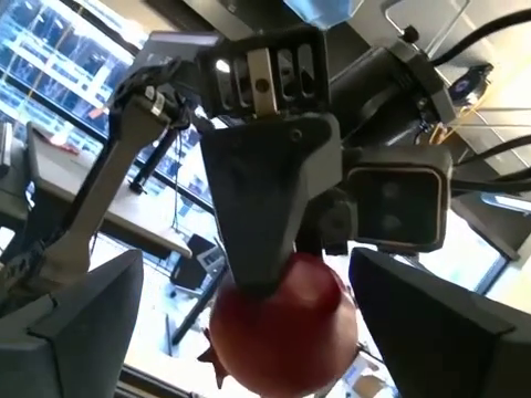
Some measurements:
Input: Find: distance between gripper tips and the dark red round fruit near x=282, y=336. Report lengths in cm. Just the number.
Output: 2.3
